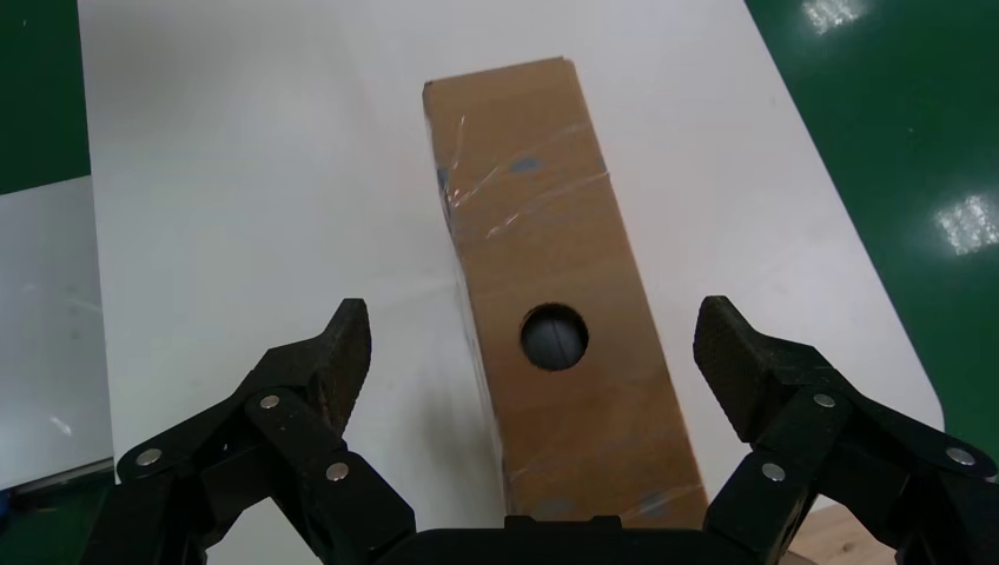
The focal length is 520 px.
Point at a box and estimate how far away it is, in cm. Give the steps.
Location: (597, 456)
Endpoints: (474, 323), (642, 287)
Apparent size = sqrt((642 - 474)**2 + (323 - 287)**2) = 172 px
Physical size ~ 5.1 cm
Distance = focal length * physical size / apparent size = 520 * 5.1 / 172 = 15.4 cm
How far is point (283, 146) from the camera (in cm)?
41.3
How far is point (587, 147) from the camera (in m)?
0.161
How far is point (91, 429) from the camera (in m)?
0.698
